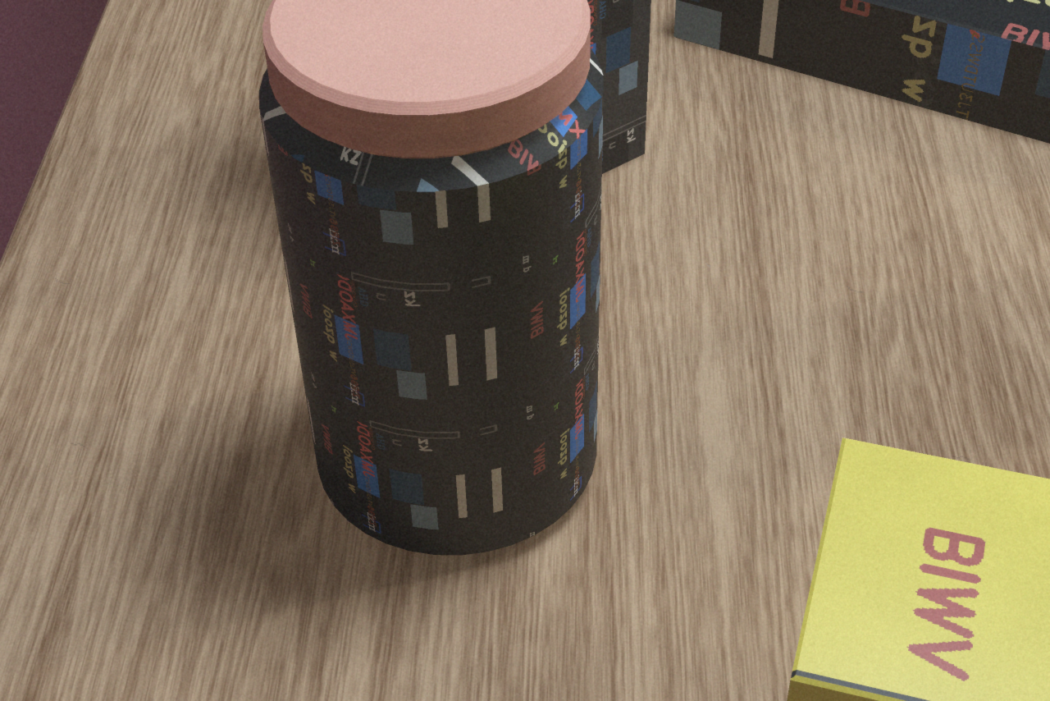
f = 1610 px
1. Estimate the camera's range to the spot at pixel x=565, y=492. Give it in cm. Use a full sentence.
The distance from the camera to the spot at pixel x=565, y=492 is 44 cm.
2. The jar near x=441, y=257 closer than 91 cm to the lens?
Yes
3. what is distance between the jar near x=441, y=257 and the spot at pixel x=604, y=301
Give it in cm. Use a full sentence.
A straight line from the jar near x=441, y=257 to the spot at pixel x=604, y=301 would be 16 cm long.
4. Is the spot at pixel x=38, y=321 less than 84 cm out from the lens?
Yes
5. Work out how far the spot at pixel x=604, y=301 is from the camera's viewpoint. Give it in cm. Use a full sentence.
In this image, the depth of the spot at pixel x=604, y=301 is roughly 52 cm.
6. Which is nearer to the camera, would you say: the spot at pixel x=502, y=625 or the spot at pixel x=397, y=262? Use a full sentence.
Between the spot at pixel x=502, y=625 and the spot at pixel x=397, y=262, the one that comes first in depth is the spot at pixel x=397, y=262.
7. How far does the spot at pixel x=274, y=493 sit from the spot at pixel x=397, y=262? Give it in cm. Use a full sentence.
The spot at pixel x=397, y=262 and the spot at pixel x=274, y=493 are 12 cm apart.
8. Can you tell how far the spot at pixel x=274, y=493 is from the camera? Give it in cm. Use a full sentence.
The range from the camera to the spot at pixel x=274, y=493 is 46 cm.
